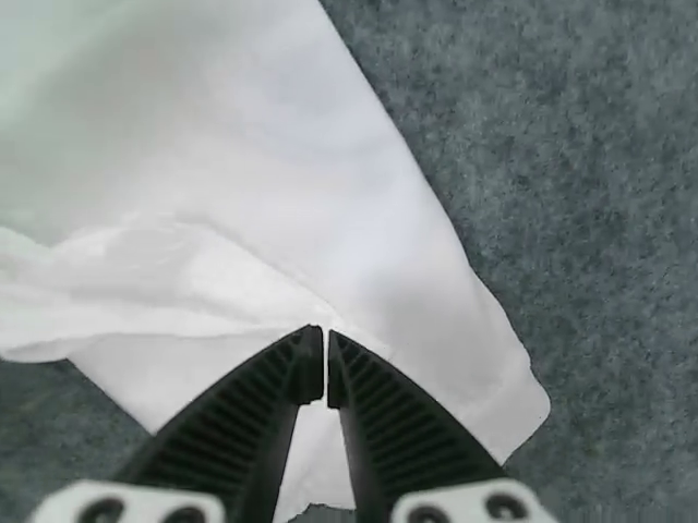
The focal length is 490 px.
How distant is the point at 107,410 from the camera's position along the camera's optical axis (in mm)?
182

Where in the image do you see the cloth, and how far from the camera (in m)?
(252, 197), 0.163 m

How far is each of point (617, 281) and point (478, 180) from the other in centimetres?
7.3

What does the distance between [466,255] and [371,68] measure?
0.075 meters

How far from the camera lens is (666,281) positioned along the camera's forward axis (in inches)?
7.88

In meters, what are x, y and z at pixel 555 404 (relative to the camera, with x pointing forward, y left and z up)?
(0.209, -0.083, -0.061)

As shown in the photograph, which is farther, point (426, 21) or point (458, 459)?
point (426, 21)

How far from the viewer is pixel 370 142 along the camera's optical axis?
0.537 ft

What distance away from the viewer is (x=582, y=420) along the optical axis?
0.214 metres

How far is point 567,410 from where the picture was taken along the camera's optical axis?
21.1cm

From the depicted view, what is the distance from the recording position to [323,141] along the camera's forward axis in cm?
16.2

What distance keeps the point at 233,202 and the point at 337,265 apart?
4.1 centimetres

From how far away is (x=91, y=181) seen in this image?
15.5cm

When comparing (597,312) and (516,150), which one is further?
(597,312)

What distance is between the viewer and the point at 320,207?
0.547ft

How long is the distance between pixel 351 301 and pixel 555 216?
3.29 inches

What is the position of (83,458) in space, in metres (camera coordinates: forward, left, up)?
(0.186, 0.104, -0.074)

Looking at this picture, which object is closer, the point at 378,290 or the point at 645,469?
the point at 378,290
